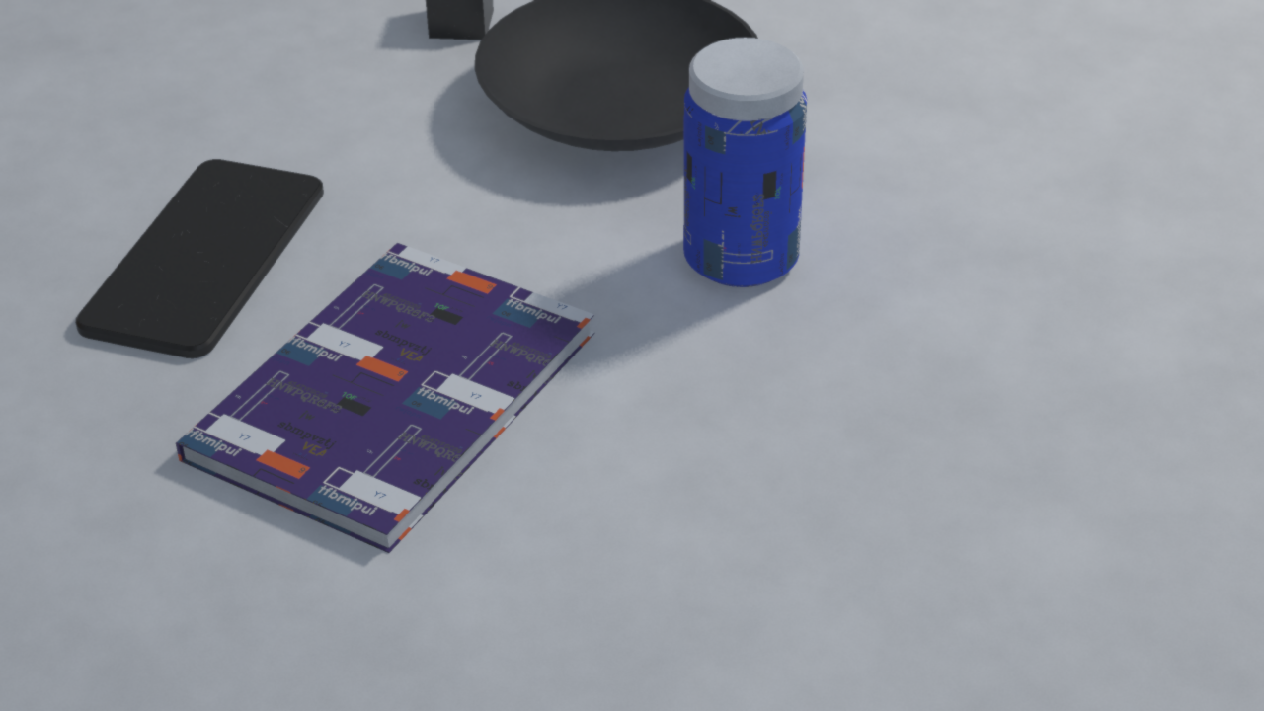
Depth of the book at (387, 395) from the viewer? Answer in a sentence.
Looking through the camera, the book at (387, 395) is about 99.9 centimetres away.
Let me know the depth of the jar at (744, 161). Answer in a sentence.
The jar at (744, 161) is at a depth of 102.1 centimetres.
In this picture, how far from the camera is the phone at (200, 259)? Answer in a sentence.
The depth of the phone at (200, 259) is 109.1 centimetres.
What distance separates the bowl at (600, 67) from the camera? Answer in a sentence.
From the lens, the bowl at (600, 67) is about 123.8 centimetres away.
How far off is the point at (810, 97) from whoever took this picture? Answer in a sentence.
From where the picture was taken, the point at (810, 97) is about 121.8 centimetres away.
what is distance of the point at (462, 279) to the camera
Answer in a sentence.
Measured from the camera, the point at (462, 279) is 106.8 centimetres away.
Is the point at (675, 58) nearer than 70 centimetres to the camera or not?
No.
